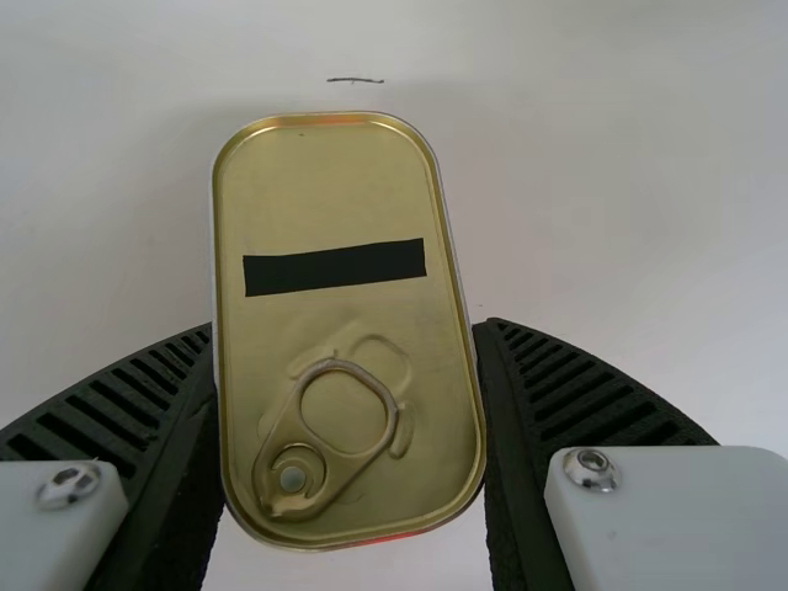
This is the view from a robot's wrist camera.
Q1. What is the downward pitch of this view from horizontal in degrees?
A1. about 81 deg

